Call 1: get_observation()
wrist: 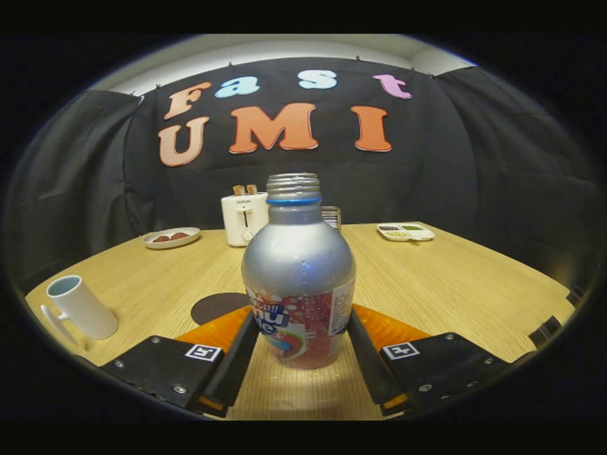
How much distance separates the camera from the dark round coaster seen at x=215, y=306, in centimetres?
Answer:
21.5 cm.
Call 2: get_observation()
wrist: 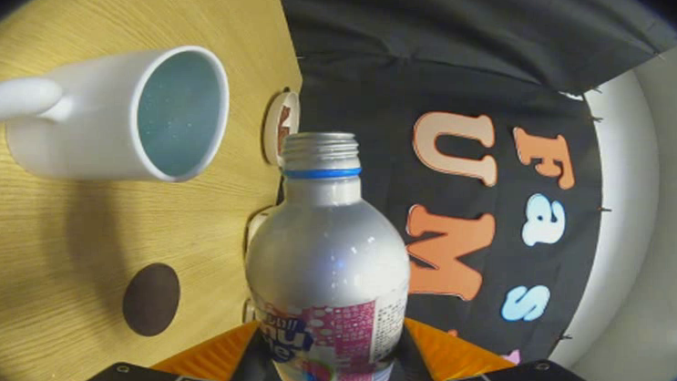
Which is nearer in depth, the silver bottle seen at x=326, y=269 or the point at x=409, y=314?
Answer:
The silver bottle seen at x=326, y=269.
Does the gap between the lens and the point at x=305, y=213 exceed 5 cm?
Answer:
Yes.
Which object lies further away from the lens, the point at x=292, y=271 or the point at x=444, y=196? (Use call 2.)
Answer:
The point at x=444, y=196.
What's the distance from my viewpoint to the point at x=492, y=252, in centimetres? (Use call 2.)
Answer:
82.0 cm.
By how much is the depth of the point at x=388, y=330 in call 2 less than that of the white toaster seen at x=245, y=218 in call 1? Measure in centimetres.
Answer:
39.2 cm.
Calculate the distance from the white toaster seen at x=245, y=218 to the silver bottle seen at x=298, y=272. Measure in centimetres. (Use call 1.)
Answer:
42.8 cm.
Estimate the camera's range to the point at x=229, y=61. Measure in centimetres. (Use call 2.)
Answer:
37.9 cm.
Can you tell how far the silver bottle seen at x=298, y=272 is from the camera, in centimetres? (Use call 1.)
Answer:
8.9 cm.
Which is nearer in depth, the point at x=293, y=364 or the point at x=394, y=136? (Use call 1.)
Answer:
The point at x=293, y=364.
